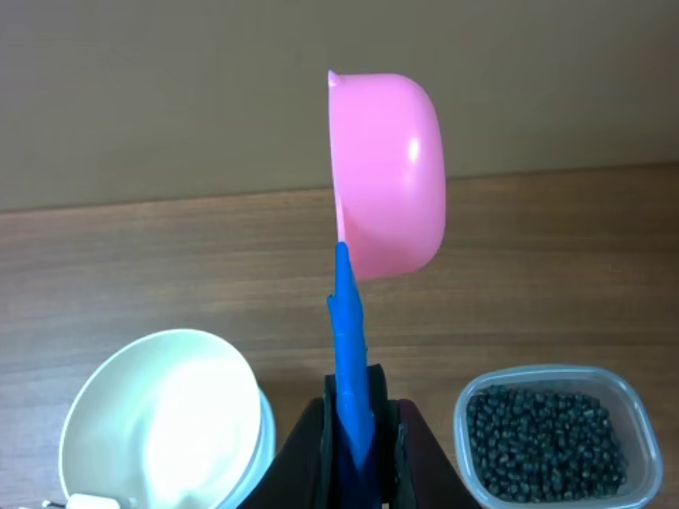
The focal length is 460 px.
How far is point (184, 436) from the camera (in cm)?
43.7
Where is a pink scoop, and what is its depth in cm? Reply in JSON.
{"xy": [405, 167], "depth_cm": 11.7}
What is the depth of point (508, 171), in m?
0.631
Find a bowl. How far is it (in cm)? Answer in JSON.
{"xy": [590, 381], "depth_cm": 41.1}
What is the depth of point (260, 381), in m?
0.499
